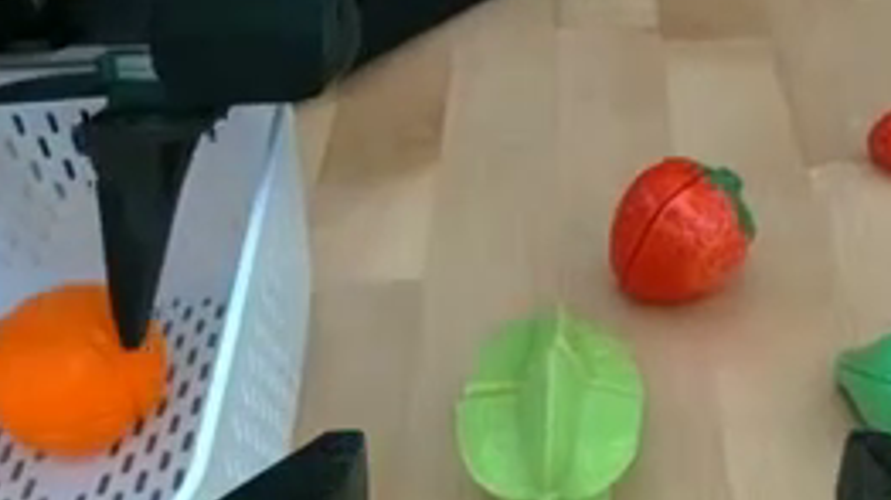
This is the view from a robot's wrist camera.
At a 90 mm opening, is the red tomato at (685,226) too wide for the gripper fingers?
Answer:
no
On screen, must the red tomato at (685,226) move down or up to reach the orange ball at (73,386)?
Answer:
down
The orange ball is fixed in place; which horizontal direction should the red tomato at (685,226) be shifted to reach it?
Answer:
left
